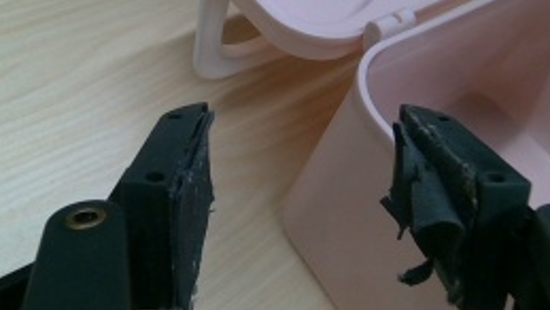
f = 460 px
- Which has the lower depth value, pixel 470,277 or pixel 525,145?
= pixel 470,277
- I'm wondering how far pixel 66,156 is from pixel 525,145. Give it in cm. No need to be exact. Number only.
= 31
- What is the depth value of pixel 149,153? Give it in cm. No need to be exact. Number only.
= 8
- How far is pixel 66,156 from where the picture was taken? Give it in cm. No need to be exact. Number only.
= 25
- From this vantage point, how far off is pixel 470,253? Give it in cm. No need to be exact. Number only.
= 8
- Find the depth of pixel 544,119. Give it in cm. No need to be exact. Number only.
= 33
- Range to pixel 247,147? Give it in cm. No need to be exact. Number only.
= 28
